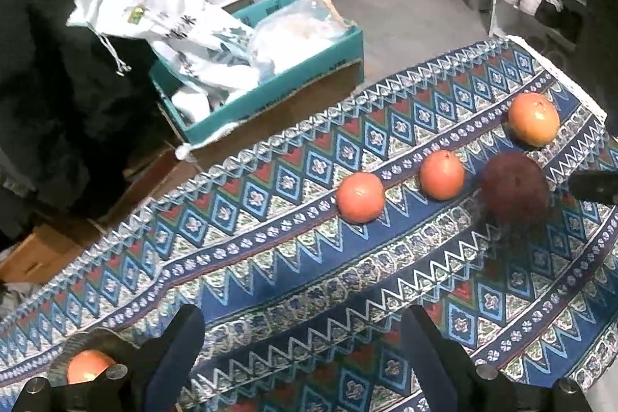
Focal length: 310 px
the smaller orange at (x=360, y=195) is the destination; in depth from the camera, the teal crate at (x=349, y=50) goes closer
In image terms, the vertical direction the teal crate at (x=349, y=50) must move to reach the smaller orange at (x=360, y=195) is down.
